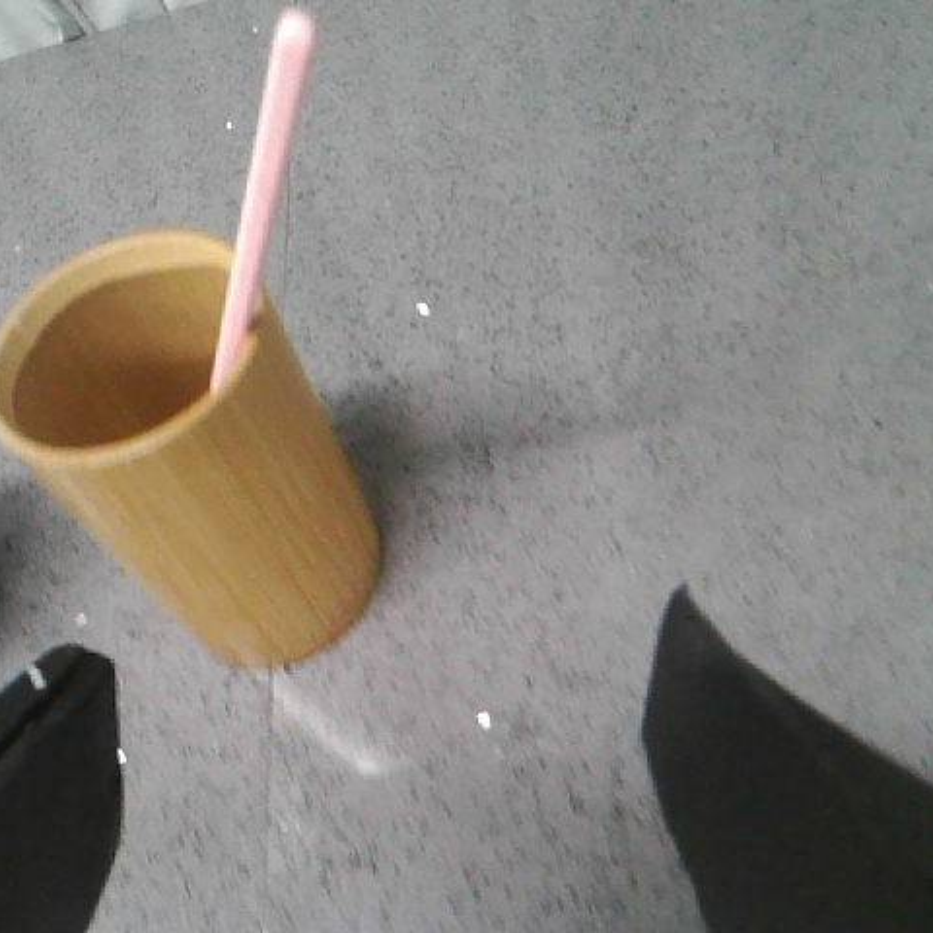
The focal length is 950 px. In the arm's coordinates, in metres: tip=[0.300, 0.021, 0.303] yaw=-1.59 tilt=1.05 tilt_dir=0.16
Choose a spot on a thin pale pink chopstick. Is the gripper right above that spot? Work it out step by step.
Thin pale pink chopstick: at (267, 146)
Where the gripper would land: below the picture
Gap right in the picture ~ -0.021 m
Gap up in the picture ~ 0.125 m
Picture right, in the arm's axes = (cos(yaw), sin(yaw)) = (cos(-1.59), sin(-1.59)) = (-0.019, -1.000)
Picture up, in the arm's axes = (-sin(yaw), cos(yaw)) = (1.000, -0.019)
Move = gap right * picture right + gap up * picture up = -0.021 * (-0.019, -1.000) + 0.125 * (1.000, -0.019) = (0.125, 0.019) m
Goal = tip + move = (0.300, 0.021) + (0.125, 0.019) = (0.425, 0.040) m
Distance to move = sqrt(0.125**2 + 0.019**2) = 0.126 m
Lined up (within 0.02 m)? 0.126 >= 0.02, so no
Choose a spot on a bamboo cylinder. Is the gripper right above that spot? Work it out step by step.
Bamboo cylinder: at (222, 494)
Where the gripper would land: below the picture
Gap right in the picture ~ -0.068 m
Gap up in the picture ~ 0.103 m
Picture right, in the arm's axes = (cos(yaw), sin(yaw)) = (cos(-1.59), sin(-1.59)) = (-0.019, -1.000)
Picture up, in the arm's axes = (-sin(yaw), cos(yaw)) = (1.000, -0.019)
Move = gap right * picture right + gap up * picture up = -0.068 * (-0.019, -1.000) + 0.103 * (1.000, -0.019) = (0.104, 0.066) m
Goal = tip + move = (0.300, 0.021) + (0.104, 0.066) = (0.404, 0.087) m
Distance to move = sqrt(0.104**2 + 0.066**2) = 0.123 m
Lined up (within 0.02 m)? 0.123 >= 0.02, so no
